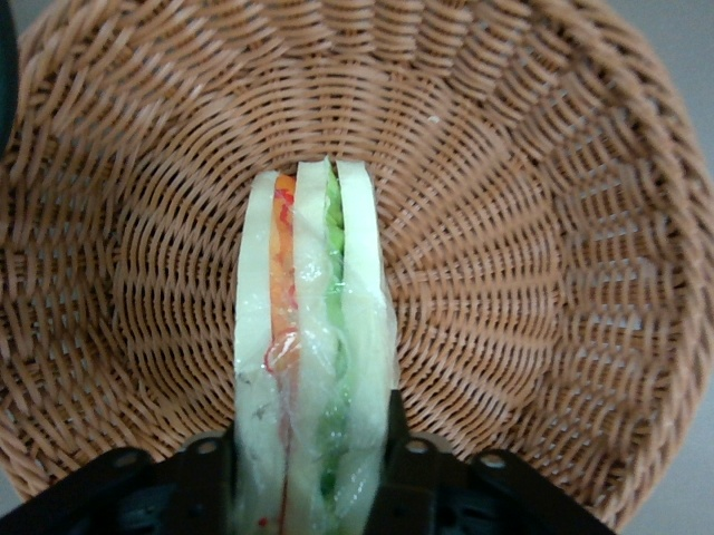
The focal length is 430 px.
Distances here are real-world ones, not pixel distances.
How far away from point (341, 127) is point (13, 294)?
0.151 meters

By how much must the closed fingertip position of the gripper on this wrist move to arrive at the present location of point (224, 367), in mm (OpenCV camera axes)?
(-53, -7, 44)

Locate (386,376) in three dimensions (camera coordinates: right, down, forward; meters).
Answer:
(0.008, 0.031, 0.132)

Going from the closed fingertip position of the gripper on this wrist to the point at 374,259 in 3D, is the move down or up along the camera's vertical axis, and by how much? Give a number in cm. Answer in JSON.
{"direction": "up", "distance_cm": 5.7}

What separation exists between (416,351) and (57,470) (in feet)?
0.532

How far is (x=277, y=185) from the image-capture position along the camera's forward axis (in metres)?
0.159

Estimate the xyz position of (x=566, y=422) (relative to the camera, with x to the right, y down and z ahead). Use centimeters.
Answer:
(9.5, 6.9, 19.9)

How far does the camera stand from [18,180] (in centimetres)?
16.2

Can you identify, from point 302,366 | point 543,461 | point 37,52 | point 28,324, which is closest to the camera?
point 302,366

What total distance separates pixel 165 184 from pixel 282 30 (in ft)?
0.276

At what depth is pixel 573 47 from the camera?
152 millimetres

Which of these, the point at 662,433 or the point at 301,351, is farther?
the point at 662,433

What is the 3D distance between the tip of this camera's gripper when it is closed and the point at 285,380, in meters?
0.044

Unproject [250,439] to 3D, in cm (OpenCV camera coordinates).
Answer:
(-3.1, 4.8, 12.3)

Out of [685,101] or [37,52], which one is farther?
[685,101]

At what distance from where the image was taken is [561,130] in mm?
175

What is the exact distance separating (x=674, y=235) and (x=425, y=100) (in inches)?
4.39

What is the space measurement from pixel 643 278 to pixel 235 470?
0.167m

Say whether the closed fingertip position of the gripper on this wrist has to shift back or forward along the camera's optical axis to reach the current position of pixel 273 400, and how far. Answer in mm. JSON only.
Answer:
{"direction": "back", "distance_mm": 39}

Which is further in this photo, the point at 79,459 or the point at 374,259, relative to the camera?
the point at 79,459

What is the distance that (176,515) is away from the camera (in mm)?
85

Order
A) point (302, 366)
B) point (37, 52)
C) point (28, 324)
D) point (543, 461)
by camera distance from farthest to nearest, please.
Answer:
point (543, 461), point (28, 324), point (37, 52), point (302, 366)

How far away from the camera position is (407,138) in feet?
0.623

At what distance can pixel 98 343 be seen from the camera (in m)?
0.203

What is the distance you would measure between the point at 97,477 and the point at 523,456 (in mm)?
180

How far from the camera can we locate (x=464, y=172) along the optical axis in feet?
0.630

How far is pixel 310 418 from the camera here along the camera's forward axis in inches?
4.90
